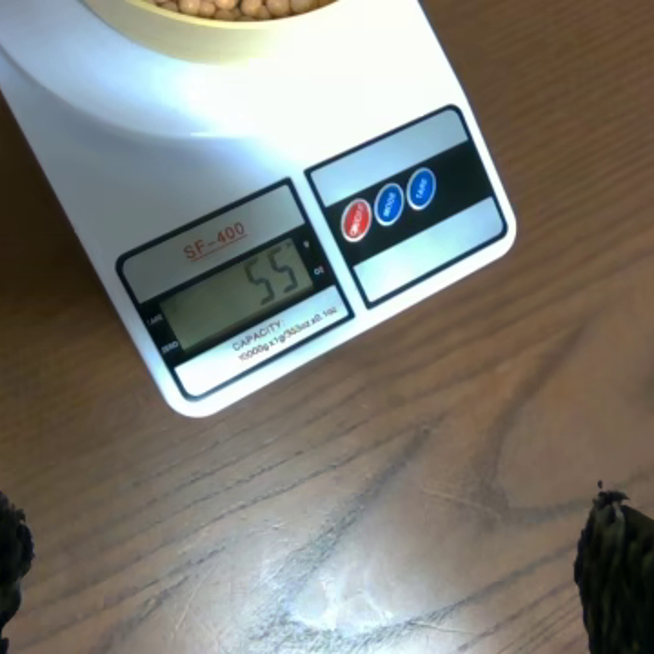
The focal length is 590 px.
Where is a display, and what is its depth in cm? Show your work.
Location: (244, 291)
Endpoints: (172, 328), (302, 263)
Span in pixels = √((302 − 172)² + (328 − 263)²) = 145 px
Actual span ≈ 5.1 cm
Depth = focal length × actual span ÷ span in pixels = 590 × 5.1 ÷ 145 = 20.8 cm
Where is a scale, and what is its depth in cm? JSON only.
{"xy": [277, 182], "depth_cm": 20.8}
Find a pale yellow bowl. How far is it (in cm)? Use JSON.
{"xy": [200, 39], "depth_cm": 15.3}
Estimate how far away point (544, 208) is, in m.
0.26
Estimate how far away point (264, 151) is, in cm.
20.6
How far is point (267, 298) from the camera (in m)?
0.21
